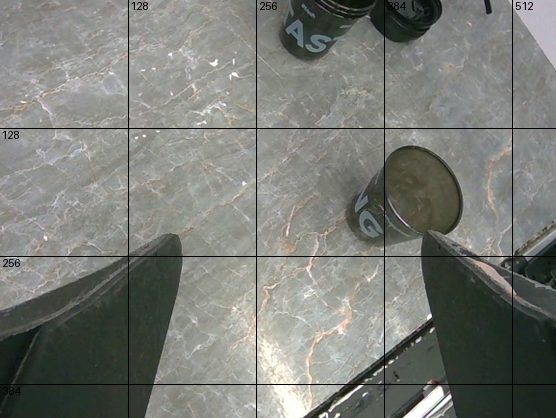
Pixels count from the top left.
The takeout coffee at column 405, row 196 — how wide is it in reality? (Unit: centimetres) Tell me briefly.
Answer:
10.3 centimeters
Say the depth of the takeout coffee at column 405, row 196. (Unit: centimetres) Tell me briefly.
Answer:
Approximately 36.5 centimeters.
